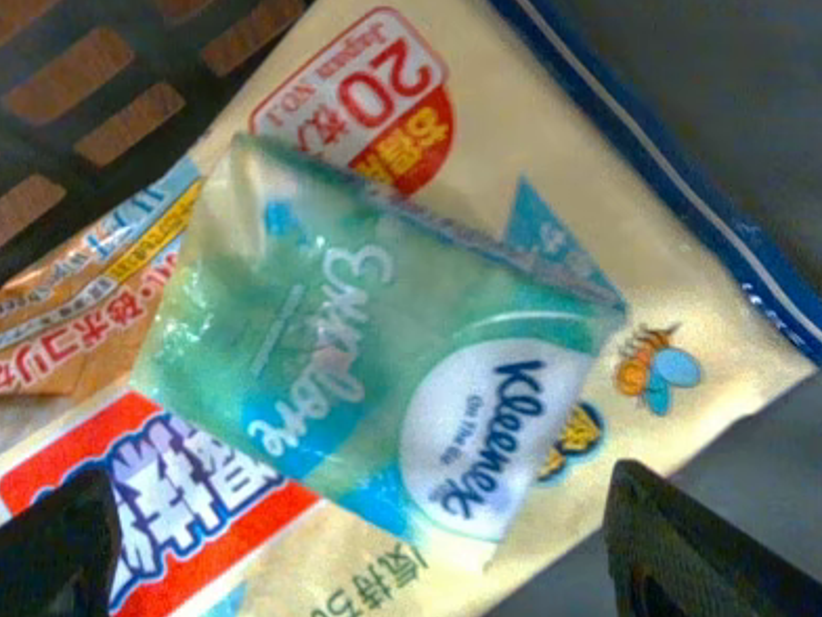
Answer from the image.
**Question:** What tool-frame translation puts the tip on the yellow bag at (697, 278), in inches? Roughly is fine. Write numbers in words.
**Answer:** right: three inches, up: zero inches and forward: two inches

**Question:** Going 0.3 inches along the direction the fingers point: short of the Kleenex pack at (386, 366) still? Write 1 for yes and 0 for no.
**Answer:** 1

